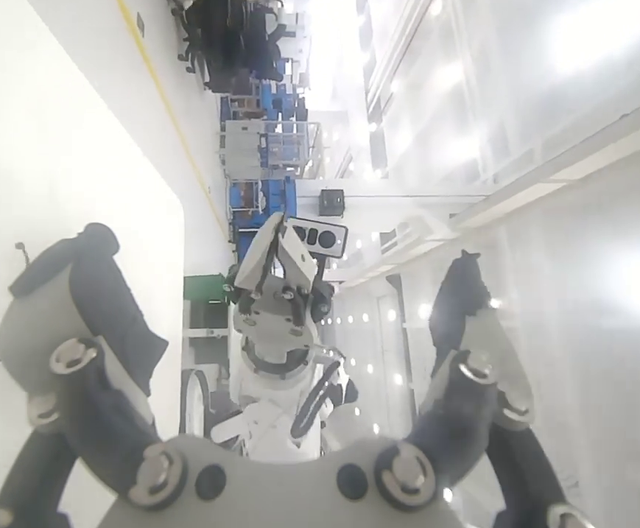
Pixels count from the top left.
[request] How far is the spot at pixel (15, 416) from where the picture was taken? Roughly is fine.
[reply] Maybe 11 in.
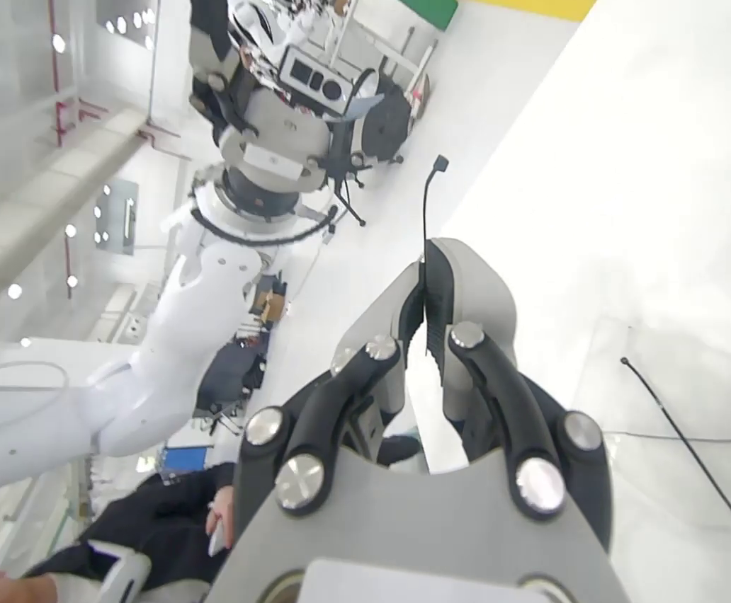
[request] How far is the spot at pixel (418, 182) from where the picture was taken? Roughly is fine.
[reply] Maybe 78 in.
